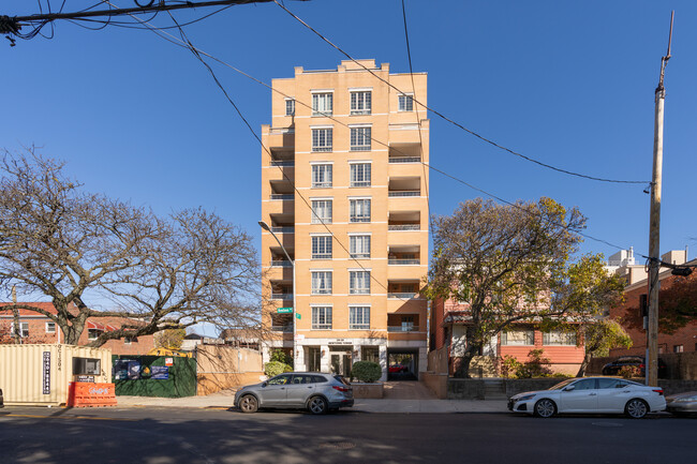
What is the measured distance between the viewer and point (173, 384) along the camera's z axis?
2438 centimetres

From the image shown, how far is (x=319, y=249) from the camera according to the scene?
149 feet

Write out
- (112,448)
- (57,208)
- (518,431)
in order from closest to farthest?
1. (112,448)
2. (518,431)
3. (57,208)

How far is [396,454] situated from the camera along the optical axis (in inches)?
365

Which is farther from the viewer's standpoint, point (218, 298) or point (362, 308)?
point (362, 308)

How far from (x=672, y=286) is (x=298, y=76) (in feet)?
111

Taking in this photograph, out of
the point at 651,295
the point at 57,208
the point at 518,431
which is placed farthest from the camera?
the point at 57,208

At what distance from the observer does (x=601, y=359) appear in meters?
36.8

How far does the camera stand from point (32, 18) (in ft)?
25.7

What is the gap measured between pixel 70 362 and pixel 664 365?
27901 mm

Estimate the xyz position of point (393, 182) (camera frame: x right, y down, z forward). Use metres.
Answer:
(4.26, -4.72, 49.69)

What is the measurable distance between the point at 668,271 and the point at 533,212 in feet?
69.0

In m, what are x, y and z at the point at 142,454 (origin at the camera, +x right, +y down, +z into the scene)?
(-3.72, 4.02, 9.36)

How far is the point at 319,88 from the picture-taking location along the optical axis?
46781 millimetres

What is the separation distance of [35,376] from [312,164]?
29.7 meters

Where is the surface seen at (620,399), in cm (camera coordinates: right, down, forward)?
(826, 508, 1578)

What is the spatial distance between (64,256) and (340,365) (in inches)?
1109

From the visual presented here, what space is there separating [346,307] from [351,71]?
824 inches

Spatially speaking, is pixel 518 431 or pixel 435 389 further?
pixel 435 389

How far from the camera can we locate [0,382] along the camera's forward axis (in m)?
20.3

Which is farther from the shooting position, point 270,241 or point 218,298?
point 270,241

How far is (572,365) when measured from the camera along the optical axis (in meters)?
34.9

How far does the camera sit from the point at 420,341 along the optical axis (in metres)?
44.7
